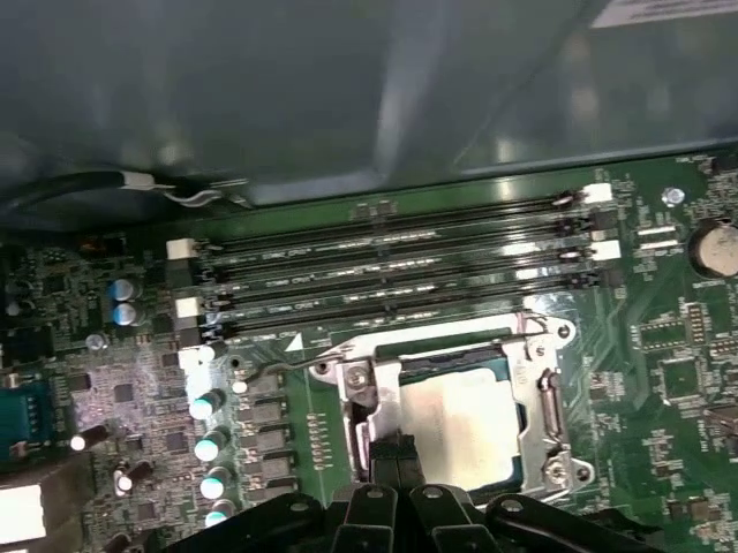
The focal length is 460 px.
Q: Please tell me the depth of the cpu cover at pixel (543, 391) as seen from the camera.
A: 6.7 inches
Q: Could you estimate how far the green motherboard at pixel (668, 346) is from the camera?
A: 7.1 inches
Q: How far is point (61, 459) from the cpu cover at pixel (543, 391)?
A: 6.9 inches
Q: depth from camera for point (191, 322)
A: 6.1 inches
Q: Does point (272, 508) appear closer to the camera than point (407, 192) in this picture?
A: yep
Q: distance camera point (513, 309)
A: 6.9 inches
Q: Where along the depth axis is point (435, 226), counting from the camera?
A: 6.9 inches
